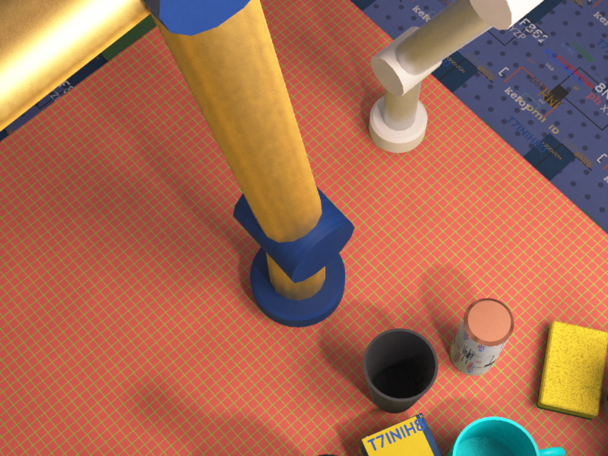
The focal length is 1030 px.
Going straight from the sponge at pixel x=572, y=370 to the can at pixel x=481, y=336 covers 16 centimetres.
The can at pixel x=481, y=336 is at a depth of 107 centimetres.
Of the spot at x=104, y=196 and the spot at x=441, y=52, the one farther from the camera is the spot at x=104, y=196.
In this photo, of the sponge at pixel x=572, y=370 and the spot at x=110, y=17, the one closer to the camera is the spot at x=110, y=17.
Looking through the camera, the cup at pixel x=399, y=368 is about 119 centimetres away.
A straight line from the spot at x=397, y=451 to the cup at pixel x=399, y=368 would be 13 centimetres long.
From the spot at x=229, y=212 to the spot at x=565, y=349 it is 43 centimetres.
